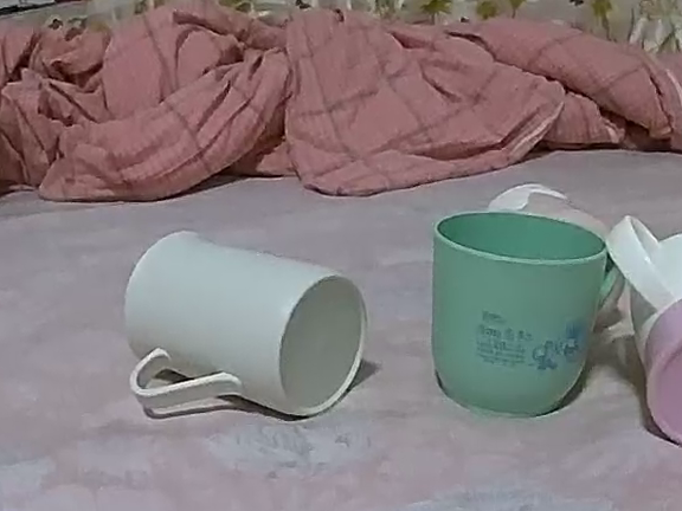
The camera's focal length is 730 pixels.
Question: Is it wrong to say that the white mug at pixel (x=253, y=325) sits left of the green cup from the camera's point of view?
Answer: no

Question: Suppose the green cup is pushed on its right side, camera view. Does it slide toward the white mug?
Answer: yes

